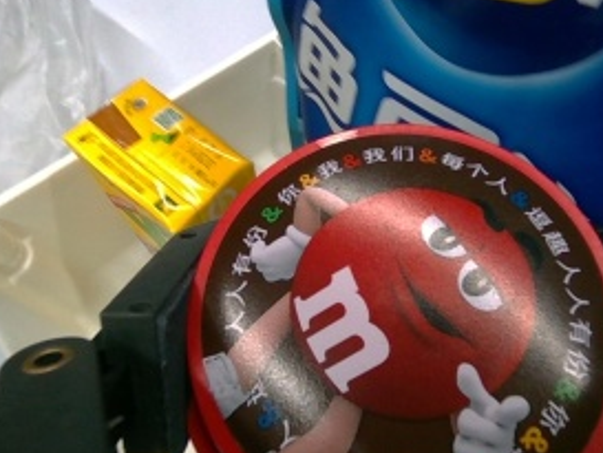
Input: Quick one: depth of the small yellow drink carton at (157,164)?
[A] 4 in
[B] 7 in
Output: B
Input: How far are the small yellow drink carton at (157,164) and the spot at pixel (270,89) from each other?
[A] 5 in
[B] 2 in
Output: A
Input: Judging by depth only, is the tin at (409,310) nearer to the viewer than the tall blue snack bag at (570,82)?
[A] No
[B] Yes
Output: B
Input: What distance is the spot at pixel (270,89) from the camera at?
[A] 11 in
[B] 7 in
[C] 18 in
Output: A
Input: Tell me the distance from the viewpoint to the spot at pixel (191,104).
[A] 3 in
[B] 5 in
[C] 10 in
[D] 7 in
Output: C
Input: So how far away from us is the spot at pixel (228,409) in this picture? Report lengths in inches.
Output: 3 in
Input: Say the depth of the spot at pixel (385,102).
[A] 4 in
[B] 6 in
Output: B
Input: Please give distance of the tall blue snack bag at (570,82) from the tin at (409,310). Report lengths in inches.
Output: 3 in
